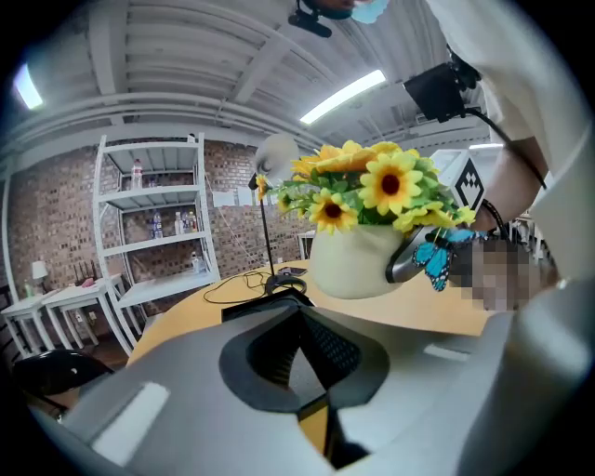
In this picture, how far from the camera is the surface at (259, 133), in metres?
Roughly 2.148 m

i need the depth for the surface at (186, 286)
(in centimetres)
Roughly 99.3 cm

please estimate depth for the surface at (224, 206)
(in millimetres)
Roughly 1808 mm

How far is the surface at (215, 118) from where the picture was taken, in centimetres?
Roughly 139.2 cm

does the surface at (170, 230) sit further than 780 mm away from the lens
Yep

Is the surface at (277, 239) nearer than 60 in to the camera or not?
Nope

